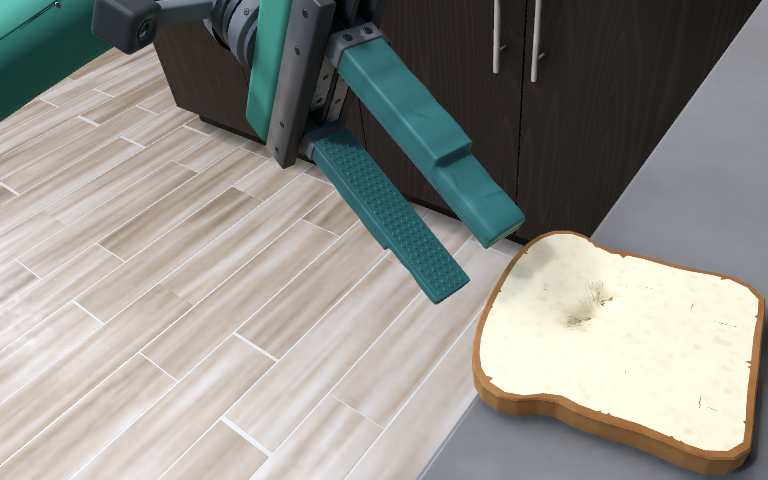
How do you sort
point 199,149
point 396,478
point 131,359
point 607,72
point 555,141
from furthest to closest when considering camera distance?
point 199,149, point 131,359, point 555,141, point 396,478, point 607,72

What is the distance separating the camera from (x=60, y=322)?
1604 millimetres

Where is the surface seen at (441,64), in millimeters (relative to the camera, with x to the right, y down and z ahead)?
(129, -392, 1338)

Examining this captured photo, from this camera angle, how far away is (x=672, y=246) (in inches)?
12.53

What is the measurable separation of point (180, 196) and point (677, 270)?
188.0cm

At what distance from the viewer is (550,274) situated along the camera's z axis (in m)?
0.295

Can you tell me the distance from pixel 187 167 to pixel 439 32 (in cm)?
116.4

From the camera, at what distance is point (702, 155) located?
14.68 inches

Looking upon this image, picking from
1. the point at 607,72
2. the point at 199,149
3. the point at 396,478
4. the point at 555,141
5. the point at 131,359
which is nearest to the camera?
the point at 607,72

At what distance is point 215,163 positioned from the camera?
6.893 feet

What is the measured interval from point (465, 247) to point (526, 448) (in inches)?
55.83

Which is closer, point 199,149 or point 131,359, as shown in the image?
point 131,359

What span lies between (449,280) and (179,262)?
153.4cm

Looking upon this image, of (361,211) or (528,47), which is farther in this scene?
(528,47)

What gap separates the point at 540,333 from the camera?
0.269 metres

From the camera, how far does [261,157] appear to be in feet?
6.882

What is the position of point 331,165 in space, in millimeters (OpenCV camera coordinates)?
(-31, -44, 354)

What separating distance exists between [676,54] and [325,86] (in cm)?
89.0

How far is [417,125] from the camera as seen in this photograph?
0.283 metres

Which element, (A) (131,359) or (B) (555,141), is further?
(A) (131,359)

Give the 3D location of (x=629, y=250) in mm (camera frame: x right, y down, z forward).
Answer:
(131, 6, 319)

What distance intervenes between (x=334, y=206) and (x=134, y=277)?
0.613 meters

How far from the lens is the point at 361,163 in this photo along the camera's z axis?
0.357 meters
